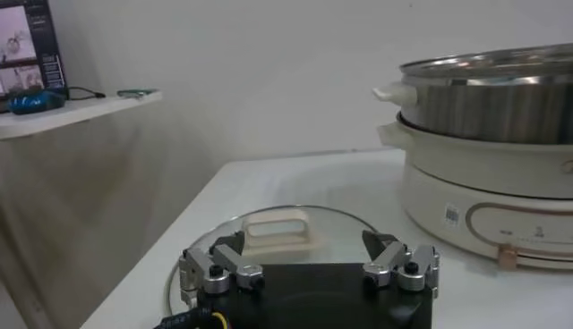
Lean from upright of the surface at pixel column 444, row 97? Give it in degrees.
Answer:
0 deg
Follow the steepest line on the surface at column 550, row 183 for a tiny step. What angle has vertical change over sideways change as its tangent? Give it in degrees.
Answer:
89 deg
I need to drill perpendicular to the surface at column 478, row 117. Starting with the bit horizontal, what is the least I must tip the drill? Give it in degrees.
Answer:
0 deg
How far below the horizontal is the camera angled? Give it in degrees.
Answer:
20 deg
